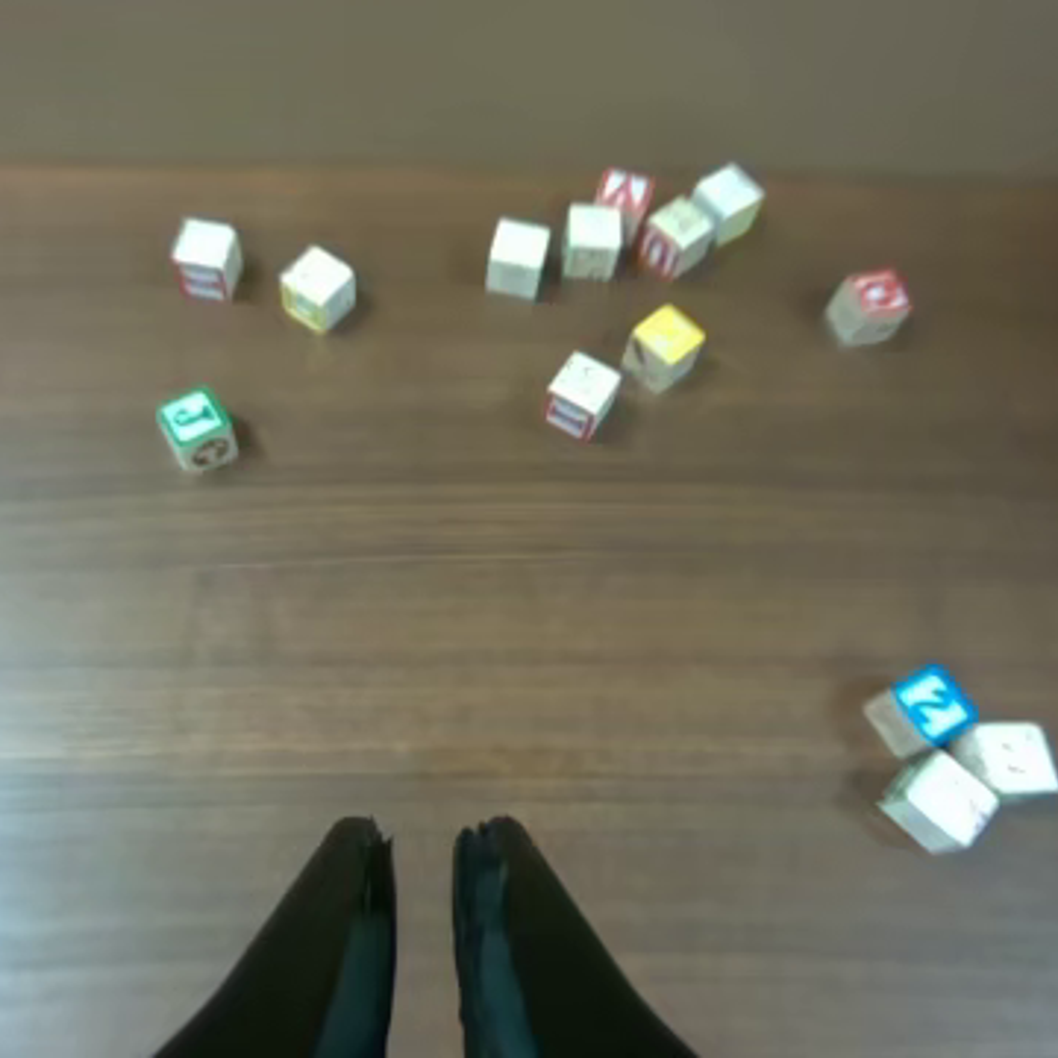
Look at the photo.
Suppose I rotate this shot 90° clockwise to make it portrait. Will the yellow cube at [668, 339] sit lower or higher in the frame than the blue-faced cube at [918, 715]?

higher

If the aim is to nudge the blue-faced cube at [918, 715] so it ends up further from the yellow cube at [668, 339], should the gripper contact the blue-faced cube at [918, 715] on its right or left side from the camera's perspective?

left

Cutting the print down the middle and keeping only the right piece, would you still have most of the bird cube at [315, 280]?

no

